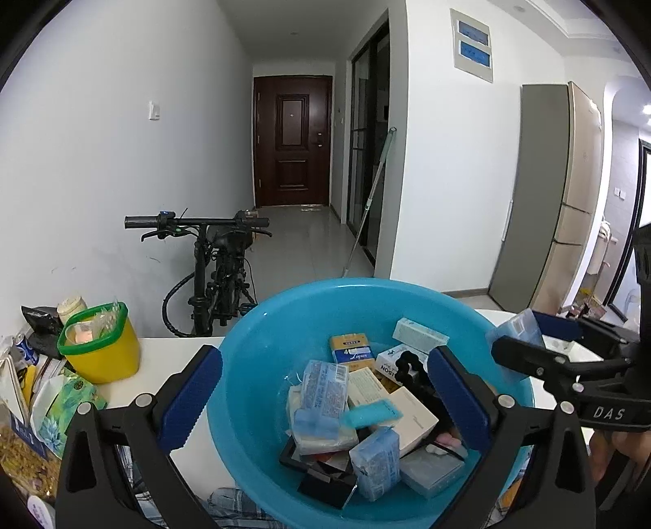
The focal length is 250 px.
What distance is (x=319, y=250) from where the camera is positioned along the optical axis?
256.5 centimetres

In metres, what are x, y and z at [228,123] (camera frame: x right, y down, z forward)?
(-0.945, -1.478, 1.987)

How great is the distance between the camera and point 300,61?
2.770 meters

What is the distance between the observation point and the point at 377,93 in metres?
1.860

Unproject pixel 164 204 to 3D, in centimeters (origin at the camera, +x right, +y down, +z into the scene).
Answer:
(-79.5, -35.2, 101.7)

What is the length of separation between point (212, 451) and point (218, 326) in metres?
1.124

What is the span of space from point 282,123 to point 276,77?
795mm

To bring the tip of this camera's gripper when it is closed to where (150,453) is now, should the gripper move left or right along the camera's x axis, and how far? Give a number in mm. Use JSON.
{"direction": "left", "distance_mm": 45}

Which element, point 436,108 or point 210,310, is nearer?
point 210,310

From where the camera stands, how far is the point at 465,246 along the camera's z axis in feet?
5.113

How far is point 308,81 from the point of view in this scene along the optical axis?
2.982 m

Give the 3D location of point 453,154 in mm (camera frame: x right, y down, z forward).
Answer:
(774, -726, 1238)

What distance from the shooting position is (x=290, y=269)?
2.201 meters

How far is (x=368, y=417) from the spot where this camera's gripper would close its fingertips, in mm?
125

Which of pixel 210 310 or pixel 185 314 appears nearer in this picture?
pixel 210 310

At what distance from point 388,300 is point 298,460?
256mm

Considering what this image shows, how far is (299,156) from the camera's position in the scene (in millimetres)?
3585

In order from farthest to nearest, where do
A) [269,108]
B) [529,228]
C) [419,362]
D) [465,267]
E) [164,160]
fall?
[269,108]
[465,267]
[529,228]
[164,160]
[419,362]

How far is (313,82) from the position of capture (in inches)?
118.01

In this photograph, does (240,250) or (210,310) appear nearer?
(210,310)

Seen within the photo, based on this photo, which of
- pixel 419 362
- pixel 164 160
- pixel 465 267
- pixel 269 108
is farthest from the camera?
pixel 269 108

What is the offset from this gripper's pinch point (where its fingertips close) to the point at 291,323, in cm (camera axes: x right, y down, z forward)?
(-4.5, 3.1, 20.1)

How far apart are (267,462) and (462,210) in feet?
5.522

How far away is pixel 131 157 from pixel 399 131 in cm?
138.6

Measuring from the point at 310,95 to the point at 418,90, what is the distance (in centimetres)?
277.8

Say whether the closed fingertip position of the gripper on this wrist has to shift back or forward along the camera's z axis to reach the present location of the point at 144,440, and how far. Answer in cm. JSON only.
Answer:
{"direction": "back", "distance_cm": 8.7}

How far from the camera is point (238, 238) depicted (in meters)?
1.244
